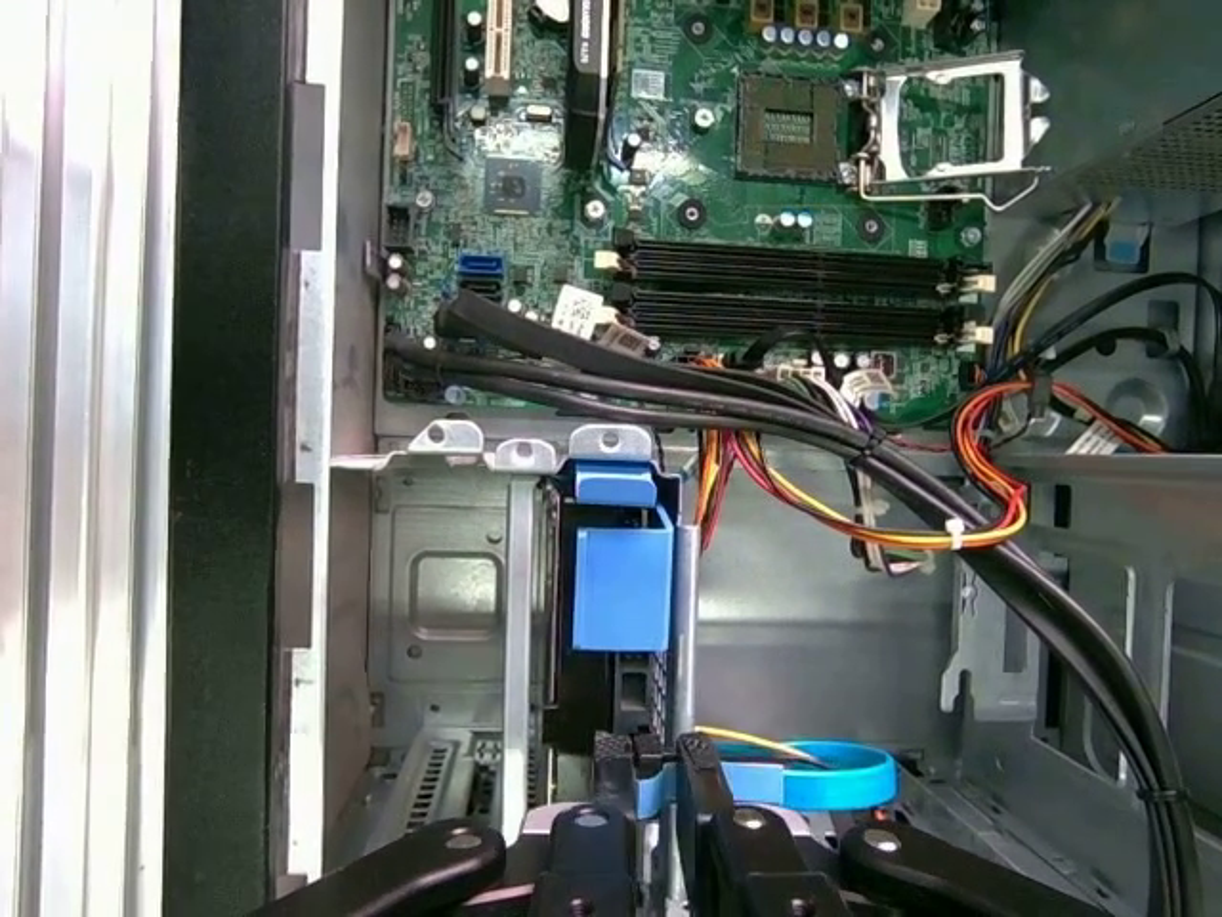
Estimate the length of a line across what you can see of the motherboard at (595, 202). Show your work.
True size ≈ 24.3 cm
Edge pixels: (385, 198), (983, 211)
Size in the image = sqrt((983 - 385)^2 + (211 - 198)^2) = 598 px
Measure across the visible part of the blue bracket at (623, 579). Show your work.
True size ≈ 4.0 cm
Edge pixels: (622, 652), (625, 463)
Size in the image = sqrt((625 - 622)^2 + (652 - 463)^2) = 189 px
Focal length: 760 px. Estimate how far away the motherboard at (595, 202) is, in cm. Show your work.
Depth = focal length * true size / size in the image = 760 * 24.3 / 598 = 30.9 cm
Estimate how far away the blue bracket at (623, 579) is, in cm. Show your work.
Depth = focal length * true size / size in the image = 760 * 4.0 / 189 = 16.1 cm
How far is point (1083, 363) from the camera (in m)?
0.329
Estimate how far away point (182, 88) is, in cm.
13.5
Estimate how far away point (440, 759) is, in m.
0.280
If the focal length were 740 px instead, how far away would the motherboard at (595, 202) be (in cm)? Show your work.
Depth = focal length * true size / size in the image = 740 * 24.3 / 598 = 30.1 cm
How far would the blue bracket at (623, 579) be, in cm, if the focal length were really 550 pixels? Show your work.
Depth = focal length * true size / size in the image = 550 * 4.0 / 189 = 11.6 cm
